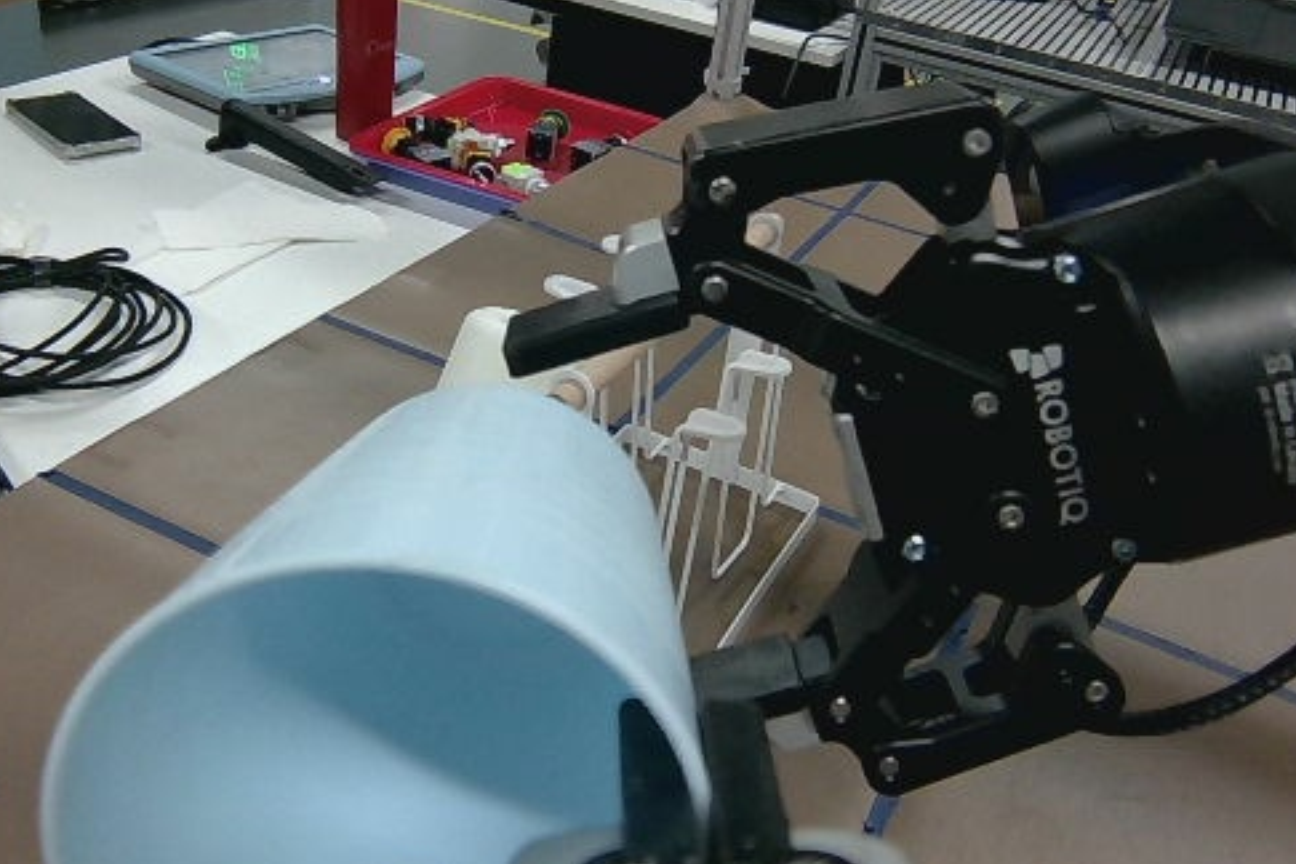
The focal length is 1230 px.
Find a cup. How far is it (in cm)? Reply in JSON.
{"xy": [372, 700], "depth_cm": 18.9}
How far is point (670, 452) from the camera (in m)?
0.754
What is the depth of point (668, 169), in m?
1.202
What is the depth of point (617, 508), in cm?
17.9
